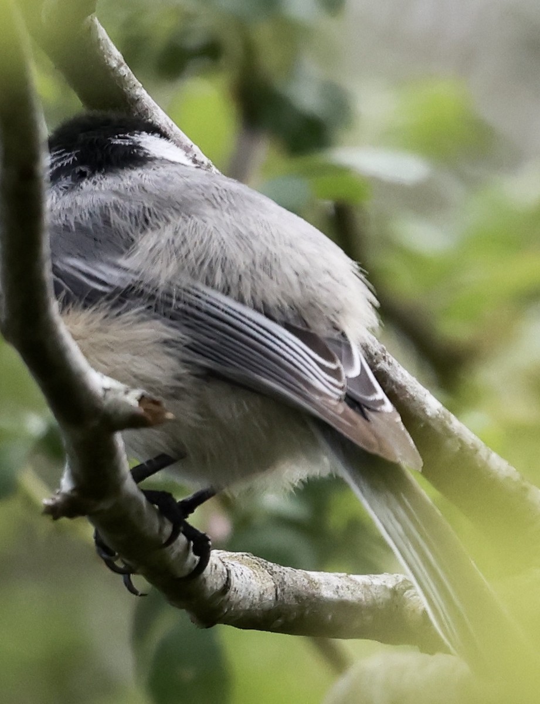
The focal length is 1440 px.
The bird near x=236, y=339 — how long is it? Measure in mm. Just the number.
122
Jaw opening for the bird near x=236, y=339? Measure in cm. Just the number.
7.0
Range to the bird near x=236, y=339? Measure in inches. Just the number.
10.0
